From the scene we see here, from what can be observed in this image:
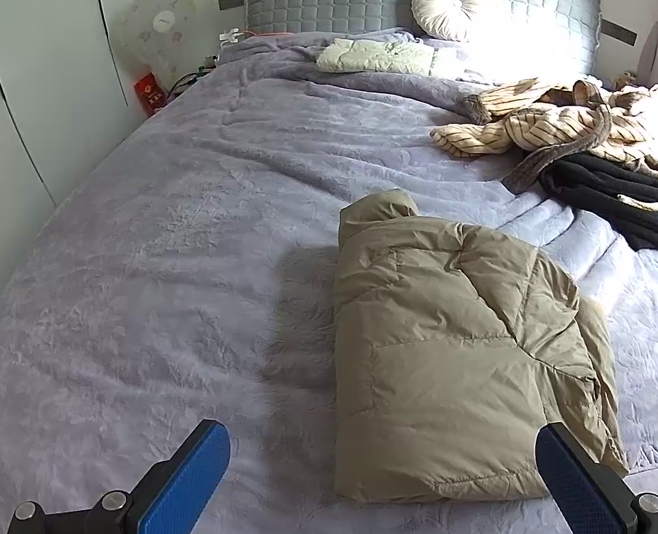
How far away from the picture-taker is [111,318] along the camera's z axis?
1.646ft

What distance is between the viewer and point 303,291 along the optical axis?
494mm

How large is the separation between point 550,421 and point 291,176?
61.1 cm

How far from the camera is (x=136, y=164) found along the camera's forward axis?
2.824 feet

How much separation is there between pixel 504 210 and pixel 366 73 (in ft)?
2.258

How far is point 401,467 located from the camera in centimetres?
23.6

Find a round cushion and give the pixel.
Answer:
[451,5]

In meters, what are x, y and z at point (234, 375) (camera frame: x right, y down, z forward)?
(-0.117, 0.127, 0.413)

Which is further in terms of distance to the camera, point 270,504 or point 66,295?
point 66,295

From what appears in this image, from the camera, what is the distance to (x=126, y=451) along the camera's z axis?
349 millimetres

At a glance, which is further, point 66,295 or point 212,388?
point 66,295

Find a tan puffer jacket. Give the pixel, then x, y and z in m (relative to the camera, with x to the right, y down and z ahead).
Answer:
(454, 352), at (0.108, 0.073, 0.293)

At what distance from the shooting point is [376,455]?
0.823 feet

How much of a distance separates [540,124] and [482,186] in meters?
0.172

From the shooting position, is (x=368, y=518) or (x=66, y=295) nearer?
(x=368, y=518)

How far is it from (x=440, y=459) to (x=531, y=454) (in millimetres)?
75

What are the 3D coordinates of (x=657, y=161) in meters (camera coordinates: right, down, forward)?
(0.650, -0.252, 0.493)

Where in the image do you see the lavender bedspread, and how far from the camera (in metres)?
(138,281), 0.548 metres

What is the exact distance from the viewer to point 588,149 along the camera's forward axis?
20.79 inches

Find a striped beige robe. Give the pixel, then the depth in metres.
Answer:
(555,121), 0.538 metres

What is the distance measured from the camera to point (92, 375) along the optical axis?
0.432 metres
